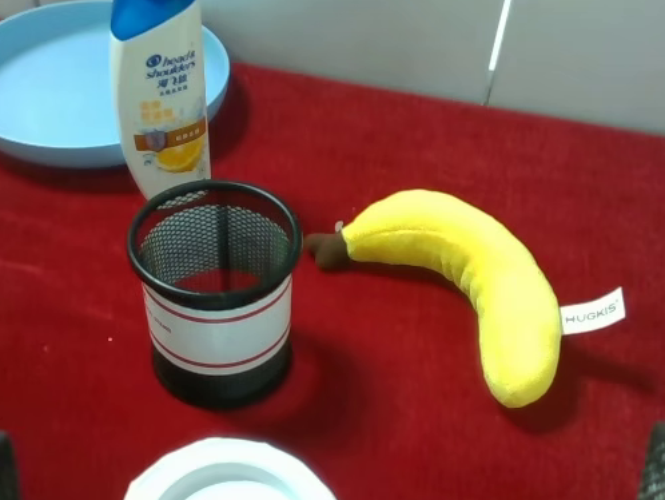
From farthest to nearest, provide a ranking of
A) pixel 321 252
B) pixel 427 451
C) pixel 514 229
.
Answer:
pixel 514 229
pixel 321 252
pixel 427 451

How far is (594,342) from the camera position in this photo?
0.49m

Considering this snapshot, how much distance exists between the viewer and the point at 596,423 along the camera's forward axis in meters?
0.45

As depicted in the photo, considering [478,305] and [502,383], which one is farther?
[478,305]

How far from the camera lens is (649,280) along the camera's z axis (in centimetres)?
53.8

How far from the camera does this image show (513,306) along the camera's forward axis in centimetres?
45.5

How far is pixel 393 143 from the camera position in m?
0.63

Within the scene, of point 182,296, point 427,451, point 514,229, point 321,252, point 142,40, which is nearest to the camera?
point 182,296

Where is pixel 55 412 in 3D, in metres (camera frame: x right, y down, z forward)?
(-0.150, 0.088, 0.435)

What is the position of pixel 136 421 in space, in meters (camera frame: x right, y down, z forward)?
(-0.105, 0.093, 0.433)

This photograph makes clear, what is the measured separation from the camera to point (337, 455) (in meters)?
0.43

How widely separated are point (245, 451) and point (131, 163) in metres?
0.23

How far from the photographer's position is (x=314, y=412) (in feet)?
1.46

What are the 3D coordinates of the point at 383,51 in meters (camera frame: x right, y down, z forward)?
(0.042, -0.161, 0.671)

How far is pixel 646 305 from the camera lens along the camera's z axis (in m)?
0.52

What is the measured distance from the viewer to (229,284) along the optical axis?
48.3cm

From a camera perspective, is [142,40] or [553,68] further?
[553,68]

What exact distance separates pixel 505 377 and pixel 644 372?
10.1 centimetres

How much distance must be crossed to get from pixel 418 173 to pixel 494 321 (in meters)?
0.18

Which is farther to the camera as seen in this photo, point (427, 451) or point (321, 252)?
point (321, 252)

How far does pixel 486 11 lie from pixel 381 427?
1.137ft

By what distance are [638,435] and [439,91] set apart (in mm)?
339

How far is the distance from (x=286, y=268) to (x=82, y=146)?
229mm
